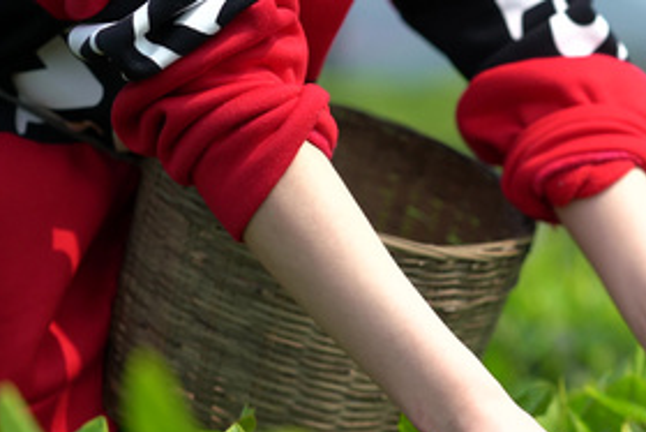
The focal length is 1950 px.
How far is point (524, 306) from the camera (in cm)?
288.3
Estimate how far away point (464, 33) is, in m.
1.672
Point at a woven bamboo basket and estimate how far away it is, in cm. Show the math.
Pixel: (273, 331)
Edges: (111, 363), (522, 216)
Span in pixels = √((522 − 111)² + (363 − 216)²) = 436 px
Actual span ≈ 35.6 cm
Depth = focal length × actual span ÷ span in pixels = 1950 × 35.6 ÷ 436 = 159.2 cm
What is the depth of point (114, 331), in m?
1.653
